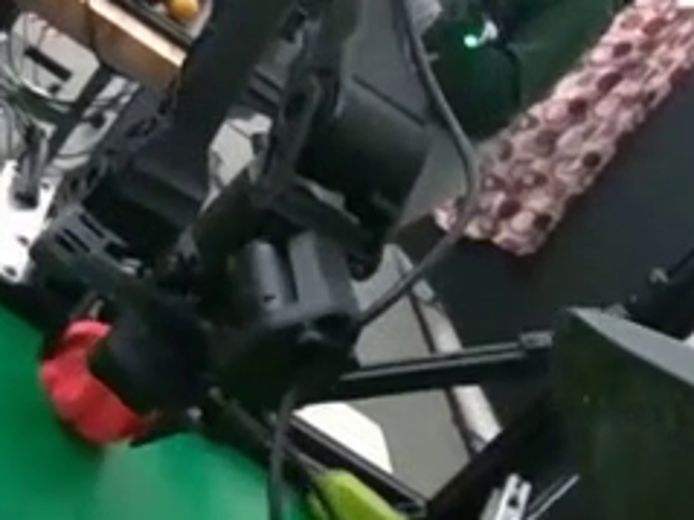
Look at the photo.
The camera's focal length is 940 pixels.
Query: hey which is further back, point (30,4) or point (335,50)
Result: Point (30,4)
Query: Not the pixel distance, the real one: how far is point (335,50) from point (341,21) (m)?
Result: 0.03 meters
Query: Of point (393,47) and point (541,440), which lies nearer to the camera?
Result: Point (393,47)
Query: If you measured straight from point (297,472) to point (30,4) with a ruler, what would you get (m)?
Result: 1.16 meters
